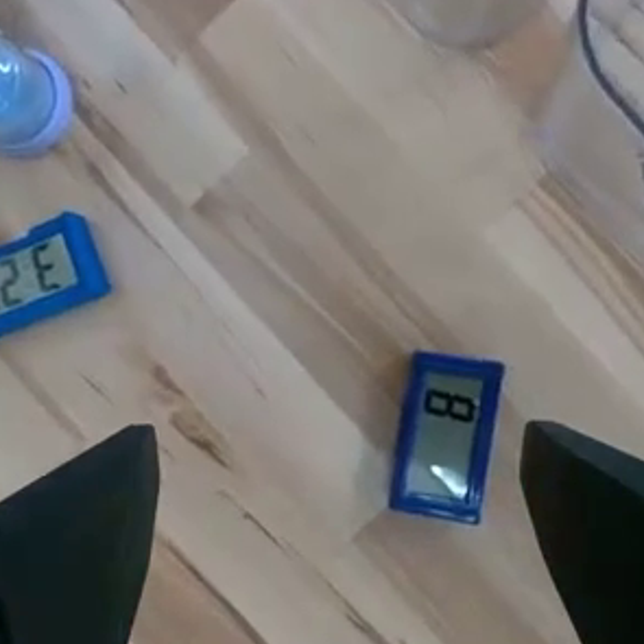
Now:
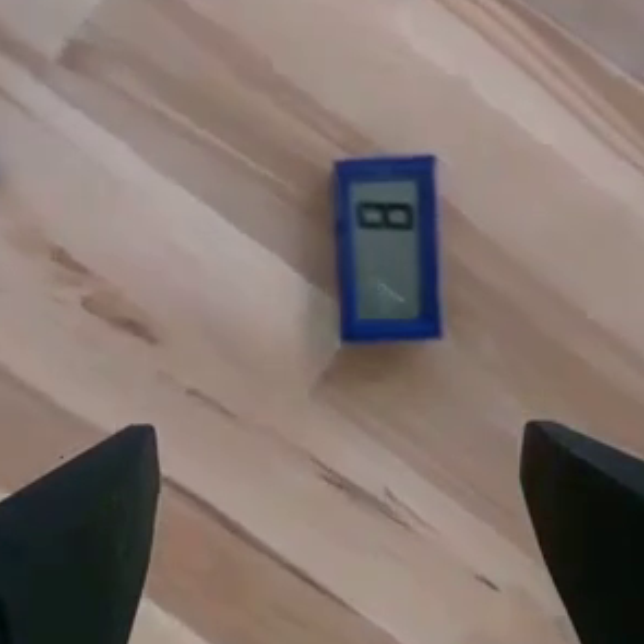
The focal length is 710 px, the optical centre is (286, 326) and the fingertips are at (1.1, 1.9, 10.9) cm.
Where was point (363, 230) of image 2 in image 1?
[427, 413]
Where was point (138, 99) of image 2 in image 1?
[253, 253]
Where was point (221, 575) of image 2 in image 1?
out of view
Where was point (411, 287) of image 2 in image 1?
[460, 474]
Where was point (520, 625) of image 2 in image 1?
out of view
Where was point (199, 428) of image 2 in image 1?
[247, 547]
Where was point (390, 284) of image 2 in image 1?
[442, 468]
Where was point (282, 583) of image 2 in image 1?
out of view
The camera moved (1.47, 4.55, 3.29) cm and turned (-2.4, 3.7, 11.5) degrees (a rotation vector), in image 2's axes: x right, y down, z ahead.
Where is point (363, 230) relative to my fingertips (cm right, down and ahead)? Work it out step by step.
Match in image 1: (427, 413)
Lens distortion: small
Corrected for the turn = (427, 413) rotated by (2.4, -3.7, -11.5) degrees = (391, 358)
Parallax in y = 358 − 230 = 128 px
Pixels from centre = 358 − 326 = 32 px
Depth = (focal length × move down − pixels from centre × move ahead) / parallax = (710 × 4.55 − 32 × 3.29) / 128 = (3230.5 − 105.28) / 128 = 3125.22 / 128 = 24.4 cm
Right of the camera = (x − centre x) × depth / focal length = (363 − 286) × 24.4 / 710 = 2.6 cm
Down from the camera = (y − centre y) × depth / focal length = (230 − 326) × 24.4 / 710 = -3.3 cm
From the fingertips = (right, down, depth) − fingertips = (2.6, -3.3, 24.4) − (1.1, 1.9, 10.9) = (1.5, -5.2, 13.5) cm
Between the fingers? no
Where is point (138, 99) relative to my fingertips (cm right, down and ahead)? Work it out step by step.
Match in image 1: (253, 253)
Lens distortion: small
Corrected for the turn = (253, 253) rotated by (2.4, -3.7, -11.5) degrees = (190, 235)
Parallax in y = 235 − 99 = 136 px
Pixels from centre = 235 − 326 = -91 px
Depth = (focal length × move down − pixels from centre × move ahead) / parallax = (710 × 4.55 − (-91) × 3.29) / 136 = (3230.5 − (-299.39)) / 136 = 3529.89 / 136 = 26.0 cm
Right of the camera = (x − centre x) × depth / focal length = (138 − 286) × 26.0 / 710 = -5.4 cm
Down from the camera = (y − centre y) × depth / focal length = (99 − 326) × 26.0 / 710 = -8.3 cm
From the fingertips = (right, down, depth) − fingertips = (-5.4, -8.3, 26.0) − (1.1, 1.9, 10.9) = (-6.5, -10.2, 15.1) cm
Between the fingers? no
